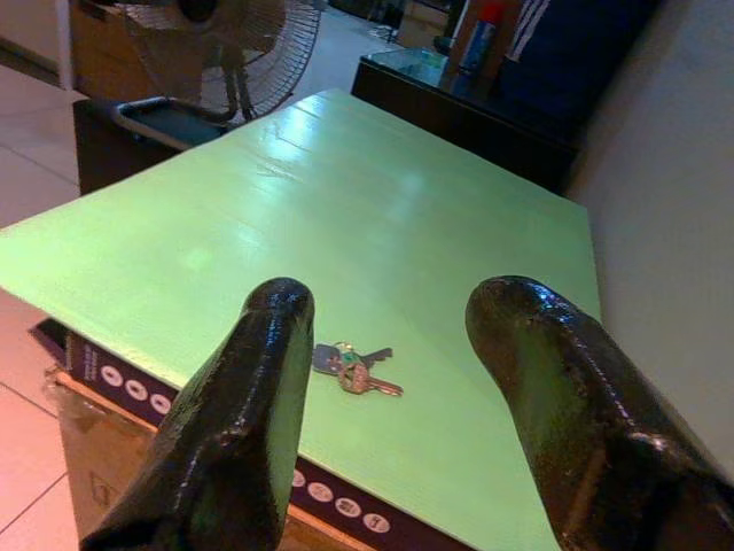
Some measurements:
Between the keys at <352, 366> and point <485, 309>, which is at greater depth?
Answer:
The keys at <352, 366>
Find the distance between point <485, 309> and the keys at <352, 366>. Write numbers in words.
Answer:
Twenty-three centimetres
Compare the depth of point <134, 338> and point <130, 183>. Which is farther?
Answer:
Point <130, 183>
Would you say point <411, 62> lies more than 80 centimetres from where the camera is? (yes/no)
Answer:
Yes
what is the distance from camera to point <276, 262> minus the distance to point <604, 372>
Write numbers in words.
Answer:
Thirty-one centimetres
